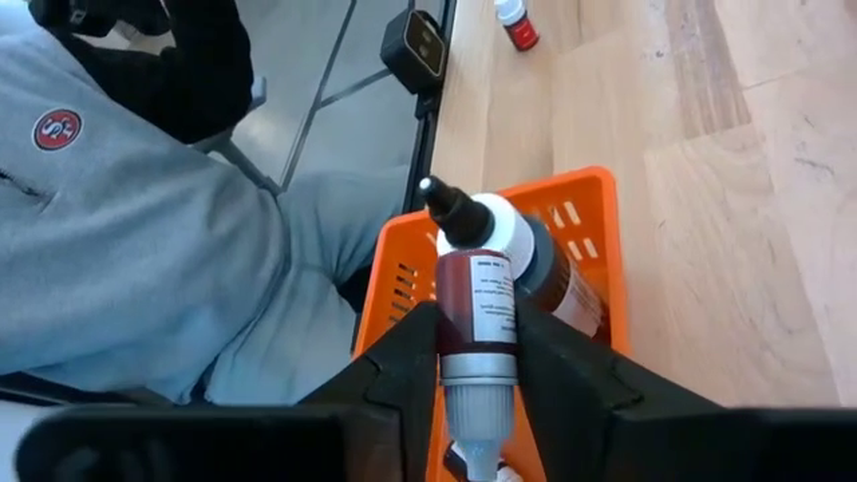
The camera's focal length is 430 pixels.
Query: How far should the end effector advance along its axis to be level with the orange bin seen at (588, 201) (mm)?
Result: 72 mm
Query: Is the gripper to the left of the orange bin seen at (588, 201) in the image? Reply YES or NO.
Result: YES
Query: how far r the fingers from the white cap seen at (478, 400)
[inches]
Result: 0.9 in
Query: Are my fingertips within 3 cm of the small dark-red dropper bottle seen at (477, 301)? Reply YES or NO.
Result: YES
